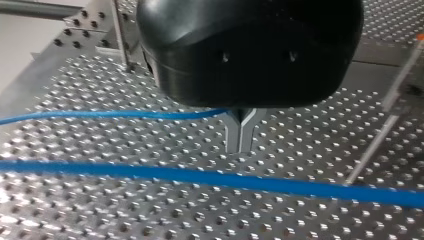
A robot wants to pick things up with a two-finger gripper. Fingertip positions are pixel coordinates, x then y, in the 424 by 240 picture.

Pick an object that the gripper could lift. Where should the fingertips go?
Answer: [[166, 128], [175, 110]]

